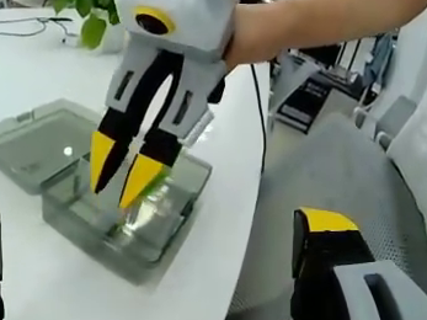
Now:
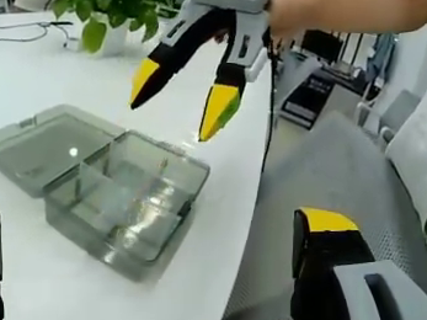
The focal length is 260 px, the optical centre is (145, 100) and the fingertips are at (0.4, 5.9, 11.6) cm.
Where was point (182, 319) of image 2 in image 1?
out of view
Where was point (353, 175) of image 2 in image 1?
[351, 178]
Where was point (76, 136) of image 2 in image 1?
[75, 131]
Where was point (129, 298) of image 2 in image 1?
[130, 300]
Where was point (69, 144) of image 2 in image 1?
[64, 143]
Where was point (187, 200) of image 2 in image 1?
[189, 199]
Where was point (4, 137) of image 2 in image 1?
[0, 131]
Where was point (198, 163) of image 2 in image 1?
[200, 161]
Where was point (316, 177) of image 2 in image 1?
[314, 181]
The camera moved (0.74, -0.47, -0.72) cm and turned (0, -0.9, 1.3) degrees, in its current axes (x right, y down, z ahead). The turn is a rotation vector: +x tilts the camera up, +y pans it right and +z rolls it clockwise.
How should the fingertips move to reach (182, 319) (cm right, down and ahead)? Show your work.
In image 1: out of view, so can't triangulate
Depth by eye ≈ 15.9 cm
Right of the camera ≈ 3.2 cm
Down from the camera ≈ 18.5 cm
Offset = (right, down, depth) - fingertips = (3.2, 18.5, 15.9) - (0.4, 5.9, 11.6) = (2.8, 12.6, 4.3) cm
Between the fingers? no
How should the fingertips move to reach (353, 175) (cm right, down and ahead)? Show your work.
In image 1: (351, 178)
Lens distortion: too large to triangulate
Depth by eye ≈ 21.6 cm
Right of the camera ≈ 23.9 cm
Down from the camera ≈ 8.6 cm
Offset = (right, down, depth) - fingertips = (23.9, 8.6, 21.6) - (0.4, 5.9, 11.6) = (23.5, 2.7, 10.0) cm
Between the fingers? no
